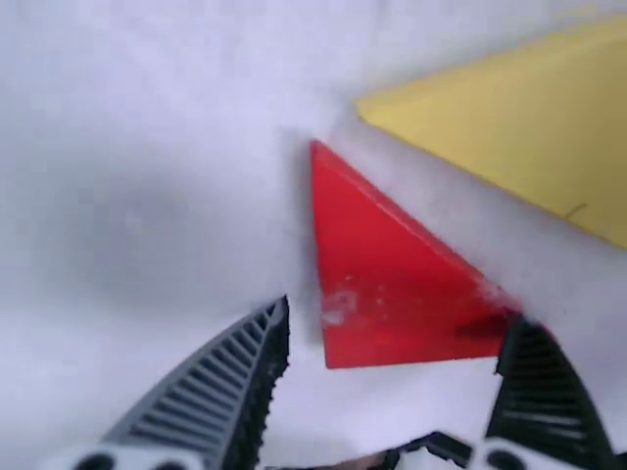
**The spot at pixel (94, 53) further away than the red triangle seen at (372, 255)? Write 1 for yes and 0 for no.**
0

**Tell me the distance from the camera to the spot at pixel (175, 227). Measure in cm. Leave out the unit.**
10.8

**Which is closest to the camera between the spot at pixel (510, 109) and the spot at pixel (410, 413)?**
spot at pixel (510, 109)

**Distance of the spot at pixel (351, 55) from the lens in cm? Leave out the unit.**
8.6

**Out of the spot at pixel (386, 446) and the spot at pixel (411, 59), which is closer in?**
spot at pixel (411, 59)

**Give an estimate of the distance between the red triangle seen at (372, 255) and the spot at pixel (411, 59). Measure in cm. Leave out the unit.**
4.5

